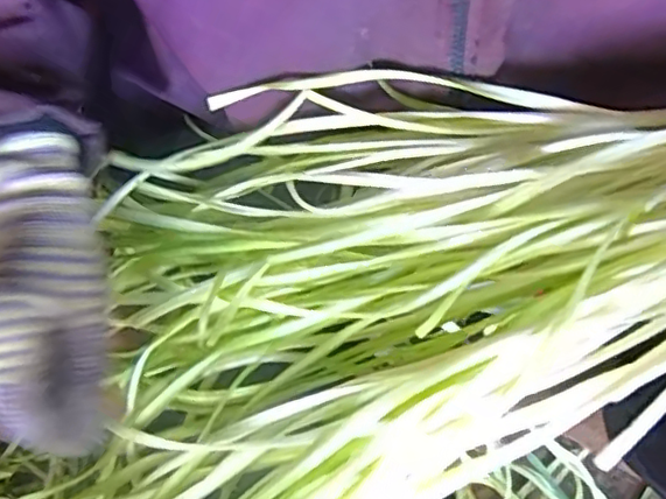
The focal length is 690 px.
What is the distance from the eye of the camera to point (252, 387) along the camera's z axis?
33.0cm

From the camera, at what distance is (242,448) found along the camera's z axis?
0.326m

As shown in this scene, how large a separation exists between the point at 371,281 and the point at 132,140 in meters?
0.165

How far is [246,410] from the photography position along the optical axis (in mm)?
330

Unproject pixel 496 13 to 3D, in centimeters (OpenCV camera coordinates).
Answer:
(6.7, -10.2, 30.6)

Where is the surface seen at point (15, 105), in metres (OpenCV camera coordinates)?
(-0.146, -0.066, 0.290)

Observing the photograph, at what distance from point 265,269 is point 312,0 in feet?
0.413

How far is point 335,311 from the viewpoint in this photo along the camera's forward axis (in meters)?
0.336

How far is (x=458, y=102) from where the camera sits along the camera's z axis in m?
0.344

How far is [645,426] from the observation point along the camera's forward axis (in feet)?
0.930

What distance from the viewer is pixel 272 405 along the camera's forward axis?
0.329 meters

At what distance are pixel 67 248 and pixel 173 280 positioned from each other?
0.241 ft

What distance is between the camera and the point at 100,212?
1.190 feet

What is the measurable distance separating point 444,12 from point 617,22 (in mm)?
89

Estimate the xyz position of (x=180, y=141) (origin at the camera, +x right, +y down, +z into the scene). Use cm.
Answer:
(-8.9, -6.2, 38.2)

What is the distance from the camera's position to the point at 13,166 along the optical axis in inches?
11.57
